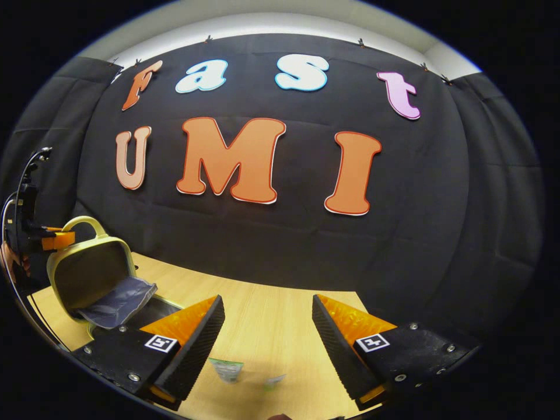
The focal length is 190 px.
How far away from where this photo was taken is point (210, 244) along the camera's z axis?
64.4 cm

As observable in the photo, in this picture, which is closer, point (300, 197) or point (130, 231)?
point (300, 197)

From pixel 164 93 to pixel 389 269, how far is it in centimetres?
121.5

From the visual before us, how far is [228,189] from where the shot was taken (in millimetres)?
586

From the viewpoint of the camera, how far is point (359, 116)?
1.669ft

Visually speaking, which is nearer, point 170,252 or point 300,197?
point 300,197

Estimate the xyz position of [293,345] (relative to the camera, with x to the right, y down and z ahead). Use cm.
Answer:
(4.5, 40.8, 37.6)

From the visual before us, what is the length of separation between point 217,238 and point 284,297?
34.7 centimetres

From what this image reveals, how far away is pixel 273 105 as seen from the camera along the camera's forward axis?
51.9 centimetres

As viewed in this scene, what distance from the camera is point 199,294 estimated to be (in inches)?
21.52

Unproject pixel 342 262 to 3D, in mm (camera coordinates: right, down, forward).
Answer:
(229, 215, 634)

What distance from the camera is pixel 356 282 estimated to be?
0.652m

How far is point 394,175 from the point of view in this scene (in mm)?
546

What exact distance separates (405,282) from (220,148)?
0.940 meters

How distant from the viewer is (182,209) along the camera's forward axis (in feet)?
2.006

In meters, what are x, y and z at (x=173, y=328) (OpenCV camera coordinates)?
(-0.062, 0.079, 0.076)

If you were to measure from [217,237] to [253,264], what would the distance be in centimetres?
17.0

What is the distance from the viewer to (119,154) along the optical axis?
0.560 metres

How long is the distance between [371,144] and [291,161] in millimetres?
276

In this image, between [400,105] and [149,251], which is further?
[149,251]

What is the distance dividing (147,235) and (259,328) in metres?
0.612
